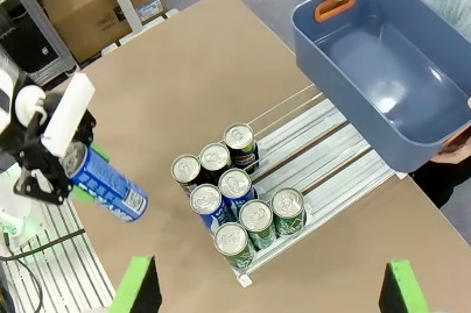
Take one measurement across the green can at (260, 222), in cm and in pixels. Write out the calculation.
Physical size ~ 4.5 cm
Edge pixels: (247, 230), (272, 215)
Apparent size = sqrt((272 - 247)**2 + (230 - 215)**2) = 29 px
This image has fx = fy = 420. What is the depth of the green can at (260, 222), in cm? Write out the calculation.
Depth = focal length * physical size / apparent size = 420 * 4.5 / 29 = 65.2 cm
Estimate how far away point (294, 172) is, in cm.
81.1
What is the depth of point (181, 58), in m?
0.98
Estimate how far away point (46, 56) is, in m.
1.99
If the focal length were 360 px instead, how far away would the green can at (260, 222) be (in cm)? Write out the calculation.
Depth = focal length * physical size / apparent size = 360 * 4.5 / 29 = 55.9 cm
